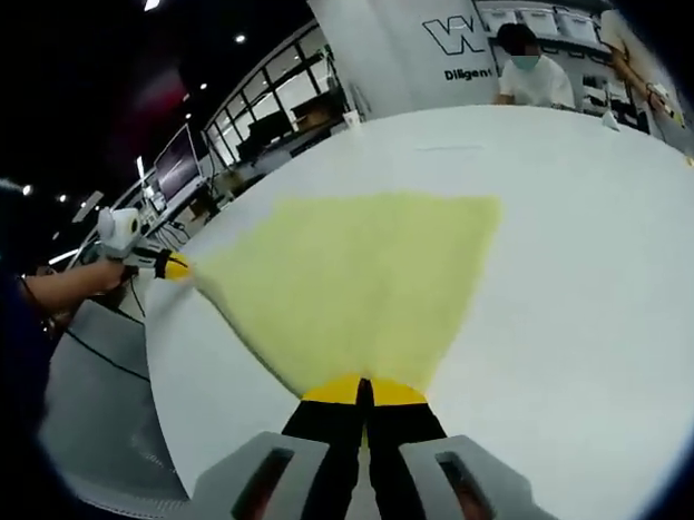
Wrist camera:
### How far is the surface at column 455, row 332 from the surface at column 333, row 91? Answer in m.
2.971 m

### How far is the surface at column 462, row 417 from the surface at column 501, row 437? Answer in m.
0.025 m

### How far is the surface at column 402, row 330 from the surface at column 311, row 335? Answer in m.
0.068 m

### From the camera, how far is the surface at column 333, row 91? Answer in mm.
2272 mm

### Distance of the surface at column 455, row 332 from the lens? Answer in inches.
4.9 in

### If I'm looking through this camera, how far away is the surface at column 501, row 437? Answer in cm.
7.0 cm

